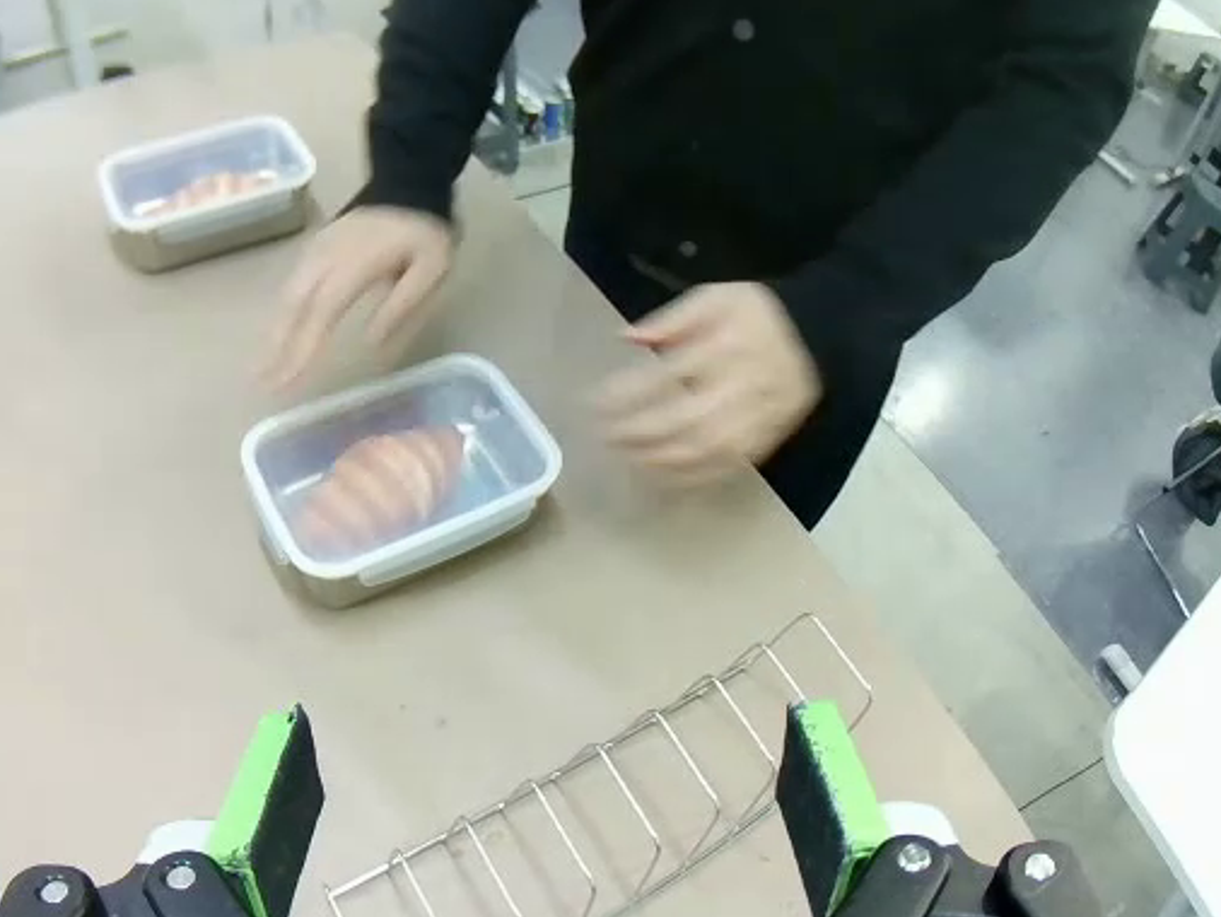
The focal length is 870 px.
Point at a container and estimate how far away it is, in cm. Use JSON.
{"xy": [450, 464], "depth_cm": 59.7}
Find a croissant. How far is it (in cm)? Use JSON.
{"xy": [389, 481], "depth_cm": 56.2}
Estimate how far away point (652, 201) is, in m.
0.736
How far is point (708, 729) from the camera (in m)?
0.515
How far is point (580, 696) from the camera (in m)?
0.526
